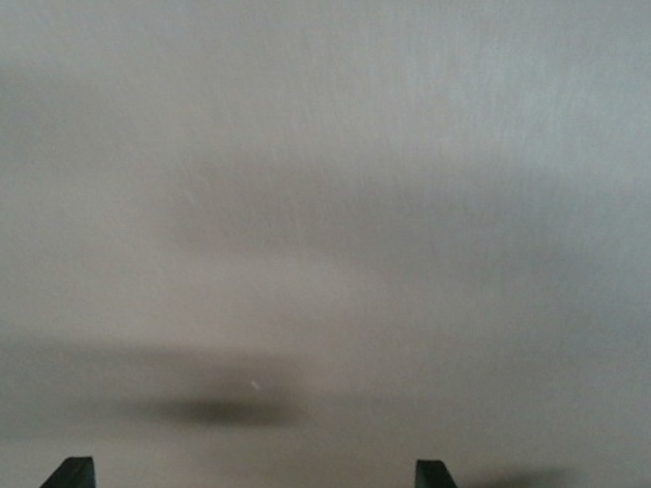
Depth reading at the point at (412, 431)?
0.204m
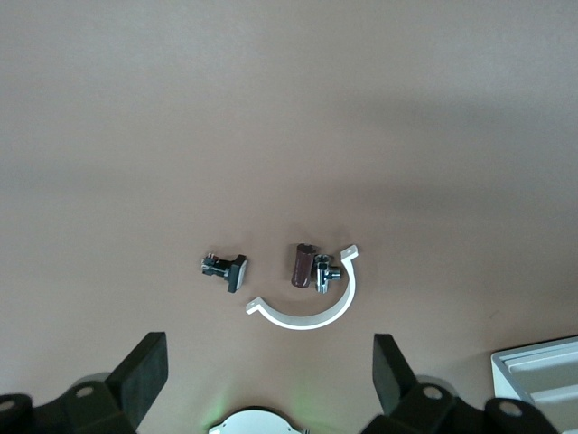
Depth reading at the point at (287, 162)?
0.479m
